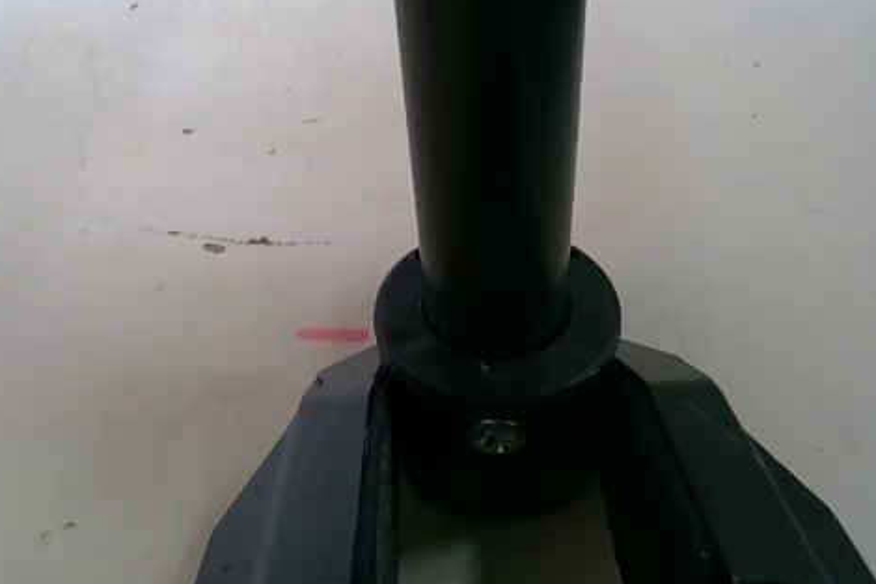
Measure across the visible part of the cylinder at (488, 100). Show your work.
True span: about 1.5 cm
Opposite edges: (407, 100), (578, 100)
Span in pixels = 578 - 407 = 171 px
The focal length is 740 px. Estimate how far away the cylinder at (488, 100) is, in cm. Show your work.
Distance from the camera = focal length * true span / span in pixels = 740 * 1.5 / 171 = 6.5 cm
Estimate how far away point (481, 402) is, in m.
0.076
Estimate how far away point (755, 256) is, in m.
0.131
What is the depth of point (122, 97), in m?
0.172
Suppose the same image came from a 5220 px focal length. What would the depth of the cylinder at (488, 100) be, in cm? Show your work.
Distance from the camera = focal length * true span / span in pixels = 5220 * 1.5 / 171 = 45.8 cm
